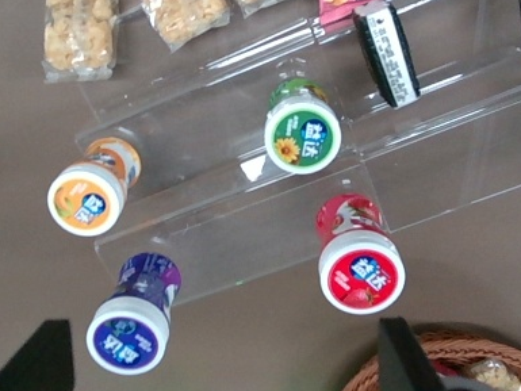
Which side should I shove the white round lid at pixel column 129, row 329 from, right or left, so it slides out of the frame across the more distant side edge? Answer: left
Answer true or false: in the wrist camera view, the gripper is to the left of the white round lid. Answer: false
